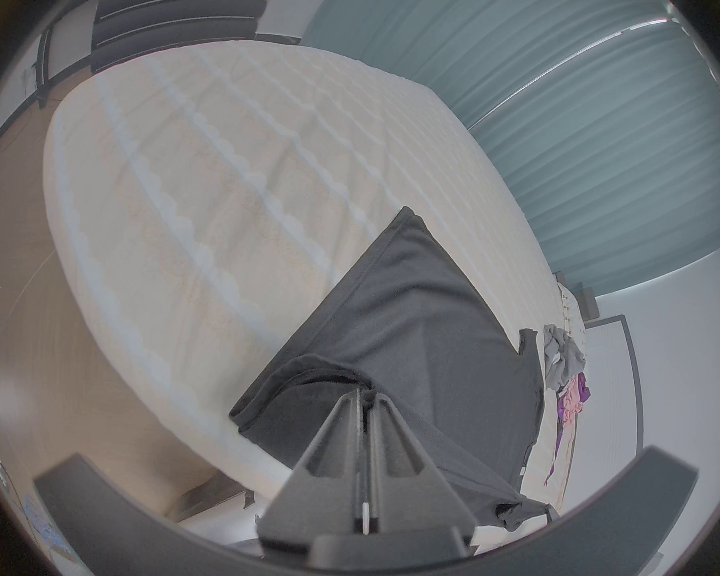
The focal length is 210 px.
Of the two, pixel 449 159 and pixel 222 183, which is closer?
pixel 222 183

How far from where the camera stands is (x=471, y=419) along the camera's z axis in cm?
22.6

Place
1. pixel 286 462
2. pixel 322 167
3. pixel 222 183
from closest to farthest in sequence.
pixel 286 462
pixel 222 183
pixel 322 167

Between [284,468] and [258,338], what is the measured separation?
101 mm

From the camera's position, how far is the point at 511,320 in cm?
38.9

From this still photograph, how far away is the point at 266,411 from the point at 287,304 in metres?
0.080

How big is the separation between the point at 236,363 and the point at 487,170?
105.7 centimetres

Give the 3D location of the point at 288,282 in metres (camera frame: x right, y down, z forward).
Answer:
(-0.058, -0.005, 0.164)

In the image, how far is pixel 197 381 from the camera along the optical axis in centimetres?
11.0

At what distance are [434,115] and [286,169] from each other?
76.4 centimetres

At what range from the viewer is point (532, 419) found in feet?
1.126

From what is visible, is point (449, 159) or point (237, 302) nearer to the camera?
point (237, 302)

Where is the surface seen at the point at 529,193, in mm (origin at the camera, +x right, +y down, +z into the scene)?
(1183, -673, 1125)

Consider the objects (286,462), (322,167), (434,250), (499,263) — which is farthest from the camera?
(499,263)

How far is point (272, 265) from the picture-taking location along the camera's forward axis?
160 mm

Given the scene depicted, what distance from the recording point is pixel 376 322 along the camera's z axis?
195 millimetres

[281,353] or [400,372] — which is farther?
[400,372]

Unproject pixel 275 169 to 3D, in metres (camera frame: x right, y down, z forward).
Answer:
(-0.084, -0.117, 0.182)

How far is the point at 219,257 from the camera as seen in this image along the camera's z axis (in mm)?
137

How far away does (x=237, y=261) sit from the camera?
145mm

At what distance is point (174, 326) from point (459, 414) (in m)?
0.299

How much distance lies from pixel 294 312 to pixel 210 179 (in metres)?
0.139

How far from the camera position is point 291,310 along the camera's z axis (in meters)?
0.159
